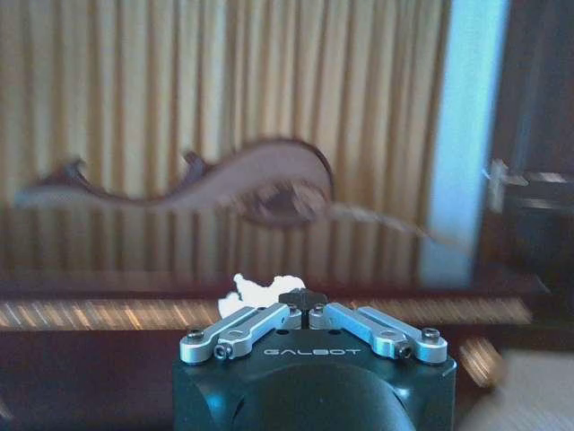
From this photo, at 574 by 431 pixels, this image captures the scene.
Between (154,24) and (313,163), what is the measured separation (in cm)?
128.5

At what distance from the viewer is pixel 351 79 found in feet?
7.241

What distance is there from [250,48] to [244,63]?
0.097 metres

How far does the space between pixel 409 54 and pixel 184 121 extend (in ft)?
4.825

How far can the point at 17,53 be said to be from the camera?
6.476 feet

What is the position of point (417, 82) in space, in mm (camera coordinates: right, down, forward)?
(855, -866, 2228)

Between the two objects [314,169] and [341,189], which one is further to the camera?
[341,189]

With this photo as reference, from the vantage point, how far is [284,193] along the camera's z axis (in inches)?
61.76

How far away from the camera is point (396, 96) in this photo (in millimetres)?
2238

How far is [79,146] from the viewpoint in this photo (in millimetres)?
2105

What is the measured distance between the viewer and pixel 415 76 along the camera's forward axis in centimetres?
222.3

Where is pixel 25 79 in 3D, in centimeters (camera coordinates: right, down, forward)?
(-149.1, -80.0, 200.9)

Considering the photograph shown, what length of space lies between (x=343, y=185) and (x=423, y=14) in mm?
1167

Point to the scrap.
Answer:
(248, 289)

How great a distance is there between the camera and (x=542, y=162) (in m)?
1.457

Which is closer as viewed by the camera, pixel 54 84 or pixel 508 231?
pixel 508 231

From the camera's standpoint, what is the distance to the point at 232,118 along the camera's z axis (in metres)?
2.179
